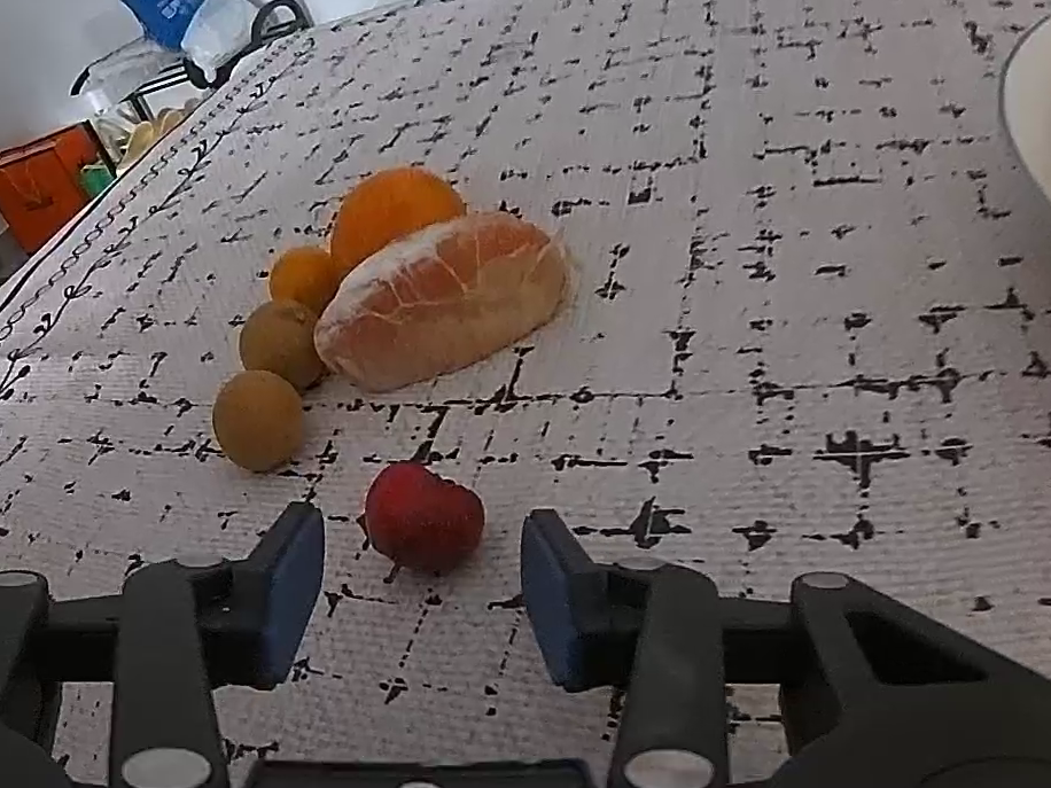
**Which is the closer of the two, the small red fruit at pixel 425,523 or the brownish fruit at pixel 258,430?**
The small red fruit.

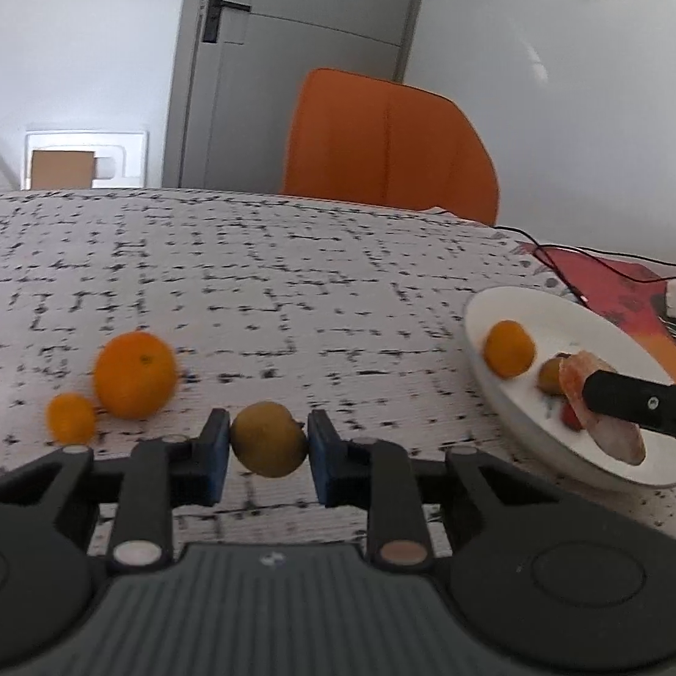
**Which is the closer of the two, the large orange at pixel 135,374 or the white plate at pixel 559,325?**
The large orange.

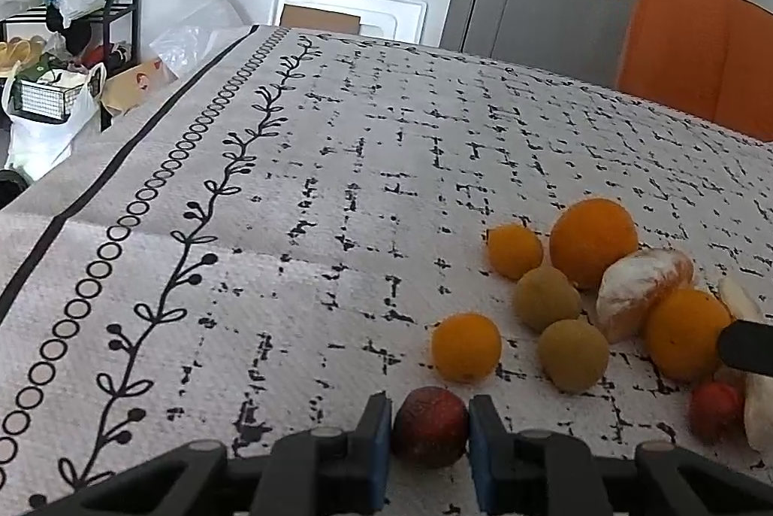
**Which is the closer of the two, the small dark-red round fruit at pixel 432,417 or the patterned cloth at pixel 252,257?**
The small dark-red round fruit.

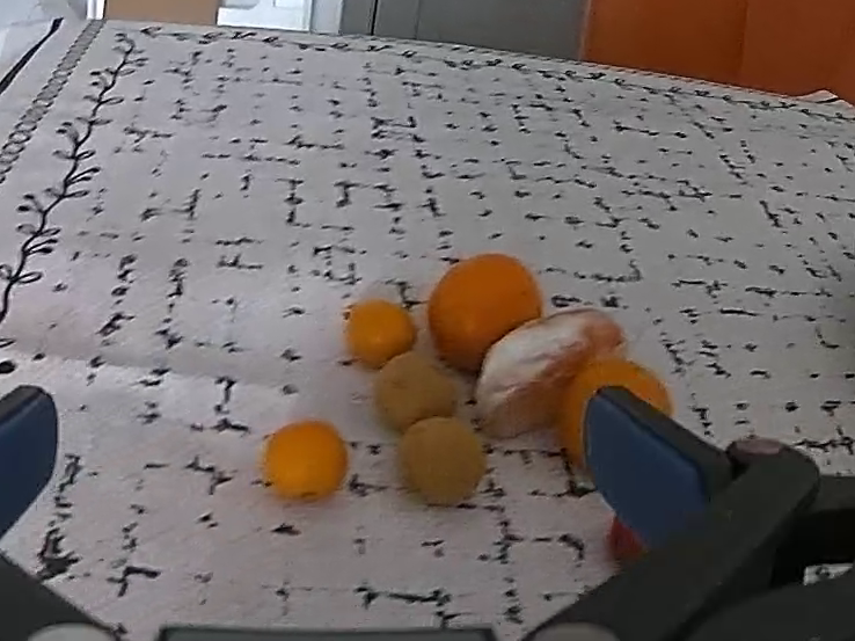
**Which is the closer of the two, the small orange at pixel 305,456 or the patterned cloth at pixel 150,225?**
The small orange.

